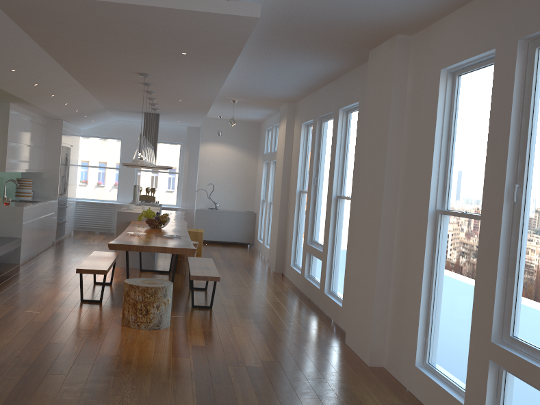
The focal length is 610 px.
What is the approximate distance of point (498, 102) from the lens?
3554 mm

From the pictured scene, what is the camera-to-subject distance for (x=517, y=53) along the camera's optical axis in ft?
11.2

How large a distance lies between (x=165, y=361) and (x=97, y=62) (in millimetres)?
3187

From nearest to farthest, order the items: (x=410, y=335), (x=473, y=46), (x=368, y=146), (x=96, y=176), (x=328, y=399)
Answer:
(x=473, y=46), (x=328, y=399), (x=410, y=335), (x=368, y=146), (x=96, y=176)

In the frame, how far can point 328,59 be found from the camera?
6.11 m

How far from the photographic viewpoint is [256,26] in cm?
496

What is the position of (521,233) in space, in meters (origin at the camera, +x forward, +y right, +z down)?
(3.37, 1.36, 0.17)

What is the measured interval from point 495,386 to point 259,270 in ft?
21.2

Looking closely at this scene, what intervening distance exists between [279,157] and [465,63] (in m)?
6.02

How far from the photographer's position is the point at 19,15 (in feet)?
14.3

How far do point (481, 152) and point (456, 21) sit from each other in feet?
3.07

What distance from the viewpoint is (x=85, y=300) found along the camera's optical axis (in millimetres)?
6441

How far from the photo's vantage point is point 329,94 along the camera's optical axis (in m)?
7.50

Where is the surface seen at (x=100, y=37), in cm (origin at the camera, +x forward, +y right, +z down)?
(492, -139, -136)

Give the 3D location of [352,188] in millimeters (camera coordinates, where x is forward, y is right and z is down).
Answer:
(6278, 840, -145)

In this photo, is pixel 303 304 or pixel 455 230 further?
pixel 303 304

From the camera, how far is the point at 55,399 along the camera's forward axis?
3.70m

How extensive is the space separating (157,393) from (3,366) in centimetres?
117

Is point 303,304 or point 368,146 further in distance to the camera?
point 303,304

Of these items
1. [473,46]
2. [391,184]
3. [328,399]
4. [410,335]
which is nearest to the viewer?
[473,46]

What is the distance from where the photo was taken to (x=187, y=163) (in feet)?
45.0

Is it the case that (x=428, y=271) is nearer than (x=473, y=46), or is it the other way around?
(x=473, y=46)

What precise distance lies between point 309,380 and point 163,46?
2.97 metres
